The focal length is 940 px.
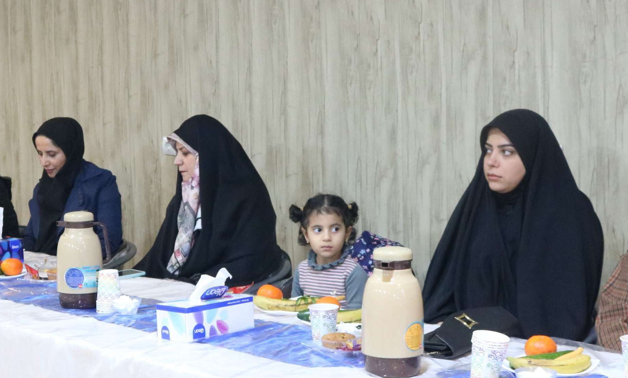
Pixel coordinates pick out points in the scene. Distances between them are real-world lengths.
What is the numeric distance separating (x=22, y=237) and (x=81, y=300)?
7.13ft

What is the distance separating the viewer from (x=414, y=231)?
4.13m

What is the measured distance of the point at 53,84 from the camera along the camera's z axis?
558 centimetres

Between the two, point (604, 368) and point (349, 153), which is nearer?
point (604, 368)

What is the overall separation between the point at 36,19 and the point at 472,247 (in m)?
3.62

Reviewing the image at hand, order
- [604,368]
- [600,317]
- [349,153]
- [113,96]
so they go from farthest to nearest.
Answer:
1. [113,96]
2. [349,153]
3. [600,317]
4. [604,368]

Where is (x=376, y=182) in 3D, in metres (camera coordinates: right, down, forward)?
(0.28, -0.03, 4.23)

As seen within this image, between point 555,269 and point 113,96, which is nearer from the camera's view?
point 555,269

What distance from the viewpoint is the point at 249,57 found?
15.1 feet

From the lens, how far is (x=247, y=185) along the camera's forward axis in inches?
147

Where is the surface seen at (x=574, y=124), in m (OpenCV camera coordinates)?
(0.98, -0.24, 3.64)

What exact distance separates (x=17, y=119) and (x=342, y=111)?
8.30 feet

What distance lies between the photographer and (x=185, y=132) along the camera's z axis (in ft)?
12.1

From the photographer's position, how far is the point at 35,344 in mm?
2099

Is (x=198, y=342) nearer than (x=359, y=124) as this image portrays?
Yes

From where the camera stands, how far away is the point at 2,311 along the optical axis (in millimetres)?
2329

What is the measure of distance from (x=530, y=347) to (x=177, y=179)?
3.10 meters

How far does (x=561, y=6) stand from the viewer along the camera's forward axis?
3629mm

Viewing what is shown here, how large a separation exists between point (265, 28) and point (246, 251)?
4.38 ft

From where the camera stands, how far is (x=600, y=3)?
3.55 meters

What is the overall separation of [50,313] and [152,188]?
2.83 m

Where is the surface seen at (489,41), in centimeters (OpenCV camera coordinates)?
(69, -58, 381)

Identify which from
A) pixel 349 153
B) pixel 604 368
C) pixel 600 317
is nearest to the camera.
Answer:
pixel 604 368
